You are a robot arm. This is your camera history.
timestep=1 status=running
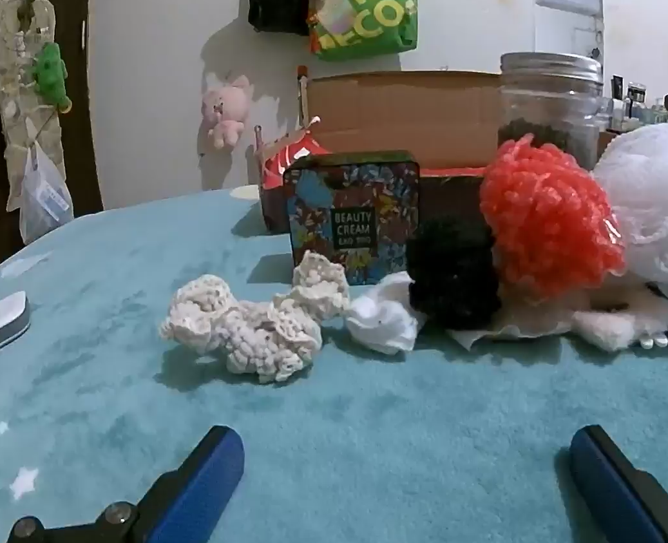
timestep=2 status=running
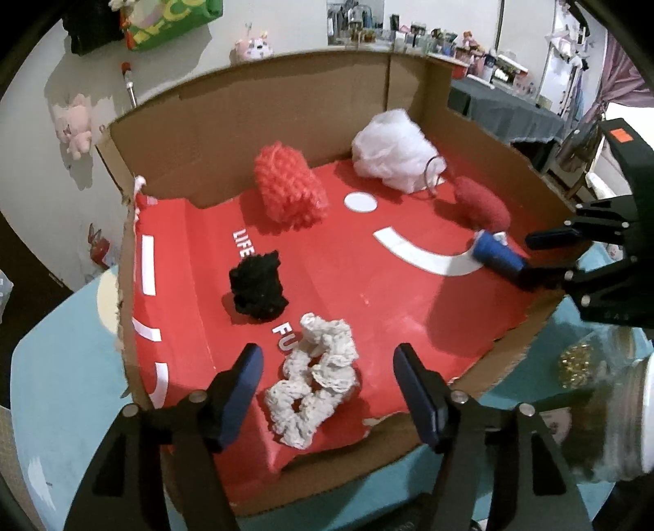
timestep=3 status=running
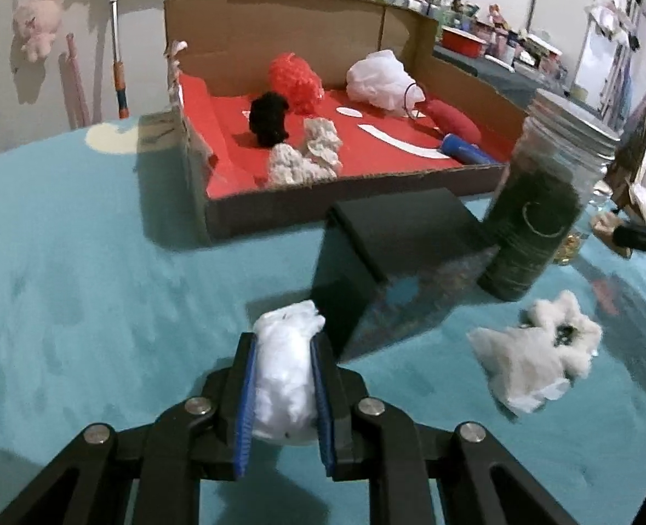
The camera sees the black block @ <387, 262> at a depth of 0.114 m.
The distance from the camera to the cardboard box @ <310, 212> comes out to 0.210 m.
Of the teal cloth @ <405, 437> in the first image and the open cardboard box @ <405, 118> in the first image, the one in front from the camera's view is the teal cloth.
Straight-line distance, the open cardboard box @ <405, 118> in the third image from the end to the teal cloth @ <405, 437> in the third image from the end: 0.470 m.
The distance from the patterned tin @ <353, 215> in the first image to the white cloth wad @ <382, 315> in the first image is 0.069 m.
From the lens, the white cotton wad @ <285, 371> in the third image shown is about 0.106 m away.
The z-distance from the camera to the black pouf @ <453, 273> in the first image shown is 0.136 m.
